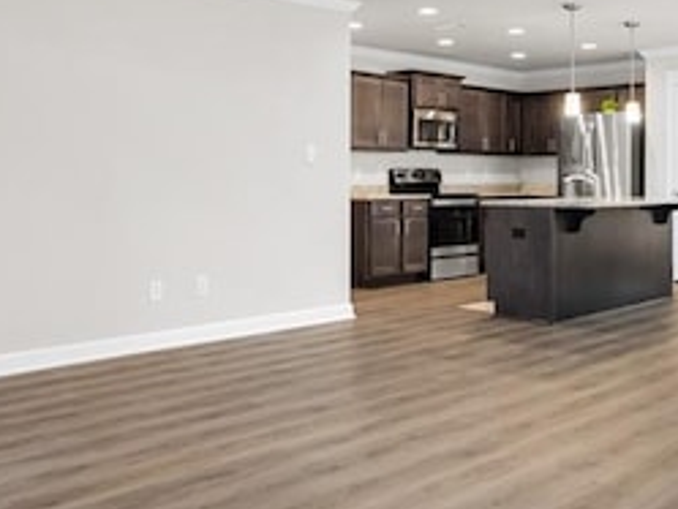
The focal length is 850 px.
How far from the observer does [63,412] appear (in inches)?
169

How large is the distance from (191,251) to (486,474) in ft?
10.6

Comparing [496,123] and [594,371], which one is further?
[496,123]

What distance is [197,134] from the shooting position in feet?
19.3

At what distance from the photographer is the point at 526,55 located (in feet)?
31.6

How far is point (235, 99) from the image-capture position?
6077 mm

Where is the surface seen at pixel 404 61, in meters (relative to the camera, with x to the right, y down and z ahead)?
(0.79, -2.27, 9.71)

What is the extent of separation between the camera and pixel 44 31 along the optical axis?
5.17 m

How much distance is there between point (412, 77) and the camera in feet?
31.2

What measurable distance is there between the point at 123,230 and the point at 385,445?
267 cm

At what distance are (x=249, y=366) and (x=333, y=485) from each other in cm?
208

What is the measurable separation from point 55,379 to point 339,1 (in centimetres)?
344

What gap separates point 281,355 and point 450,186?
5.52 metres

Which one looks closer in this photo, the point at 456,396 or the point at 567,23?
the point at 456,396

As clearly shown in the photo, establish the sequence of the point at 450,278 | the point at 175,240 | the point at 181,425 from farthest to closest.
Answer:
the point at 450,278 → the point at 175,240 → the point at 181,425

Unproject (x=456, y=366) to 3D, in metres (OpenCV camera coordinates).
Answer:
(0.71, 0.66, 5.05)

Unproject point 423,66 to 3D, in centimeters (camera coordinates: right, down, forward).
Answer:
(104, -228, 1002)

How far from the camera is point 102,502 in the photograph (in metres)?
3.12

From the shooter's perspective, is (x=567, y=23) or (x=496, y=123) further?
(x=496, y=123)

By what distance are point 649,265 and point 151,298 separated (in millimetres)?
4339

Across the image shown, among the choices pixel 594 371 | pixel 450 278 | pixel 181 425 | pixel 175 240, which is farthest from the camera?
pixel 450 278

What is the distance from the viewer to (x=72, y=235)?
537 centimetres

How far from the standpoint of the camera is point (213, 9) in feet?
19.3
